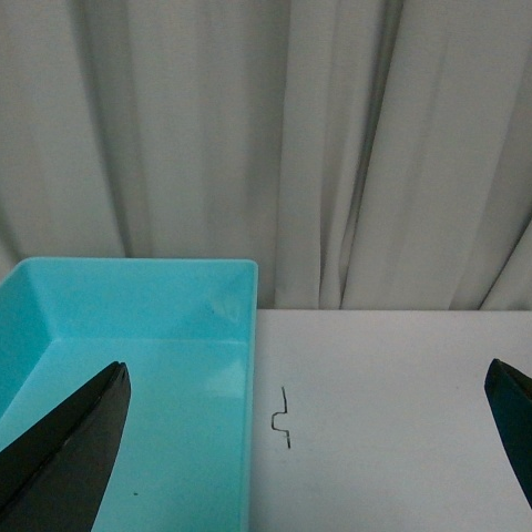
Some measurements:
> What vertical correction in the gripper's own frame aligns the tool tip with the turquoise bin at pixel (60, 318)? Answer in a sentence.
It's 21.7 centimeters down in the gripper's frame.
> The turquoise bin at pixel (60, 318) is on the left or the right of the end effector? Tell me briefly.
Left for the turquoise bin.
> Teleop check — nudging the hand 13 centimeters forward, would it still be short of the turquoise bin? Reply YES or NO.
YES.
